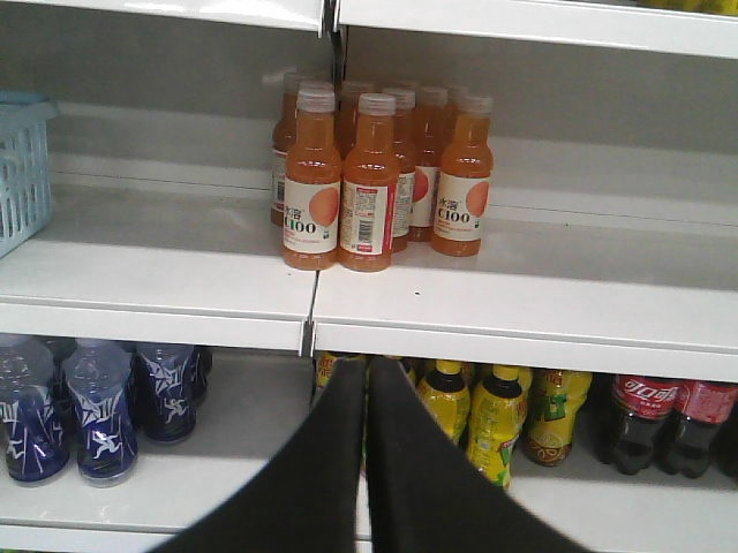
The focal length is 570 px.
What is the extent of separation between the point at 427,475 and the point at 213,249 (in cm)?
64.0

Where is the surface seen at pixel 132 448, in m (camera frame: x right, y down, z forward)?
(-0.298, 0.242, 0.730)

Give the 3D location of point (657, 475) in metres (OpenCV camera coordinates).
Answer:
(0.410, 0.307, 0.815)

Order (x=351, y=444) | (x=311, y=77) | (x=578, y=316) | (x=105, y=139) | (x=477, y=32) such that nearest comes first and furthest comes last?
(x=351, y=444) < (x=477, y=32) < (x=578, y=316) < (x=311, y=77) < (x=105, y=139)

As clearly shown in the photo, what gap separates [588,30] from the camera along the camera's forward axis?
1.442 feet

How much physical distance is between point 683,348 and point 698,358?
17 millimetres

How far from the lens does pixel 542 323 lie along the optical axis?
23.27 inches

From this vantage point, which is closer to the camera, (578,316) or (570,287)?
(578,316)

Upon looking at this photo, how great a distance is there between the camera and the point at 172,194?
841mm

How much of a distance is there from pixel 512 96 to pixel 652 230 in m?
0.303

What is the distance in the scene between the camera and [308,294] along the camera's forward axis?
604 mm

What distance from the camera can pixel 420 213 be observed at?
743mm

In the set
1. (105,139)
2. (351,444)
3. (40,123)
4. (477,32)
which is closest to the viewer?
(351,444)

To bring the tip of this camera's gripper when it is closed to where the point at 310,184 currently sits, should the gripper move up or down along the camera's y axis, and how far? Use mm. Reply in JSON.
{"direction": "up", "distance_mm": 109}

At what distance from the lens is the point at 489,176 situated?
0.696 metres

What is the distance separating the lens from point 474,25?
440 mm

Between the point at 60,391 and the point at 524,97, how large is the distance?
28.17 inches

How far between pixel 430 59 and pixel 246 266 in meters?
0.387

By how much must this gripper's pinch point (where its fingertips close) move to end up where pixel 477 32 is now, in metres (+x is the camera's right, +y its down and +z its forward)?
(0.084, -0.203, 0.319)

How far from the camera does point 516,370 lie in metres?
0.677

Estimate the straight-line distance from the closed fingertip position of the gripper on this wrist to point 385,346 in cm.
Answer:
45.1

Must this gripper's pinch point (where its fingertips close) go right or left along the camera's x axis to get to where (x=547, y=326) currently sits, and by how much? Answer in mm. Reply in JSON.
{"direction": "right", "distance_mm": 183}

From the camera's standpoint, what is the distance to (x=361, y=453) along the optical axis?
9.2 centimetres

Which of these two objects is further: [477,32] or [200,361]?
[200,361]

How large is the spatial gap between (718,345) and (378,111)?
0.421 metres

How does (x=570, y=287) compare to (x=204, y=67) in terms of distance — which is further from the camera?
(x=204, y=67)

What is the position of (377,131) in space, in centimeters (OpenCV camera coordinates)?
(1.1, -13.6, 61.3)
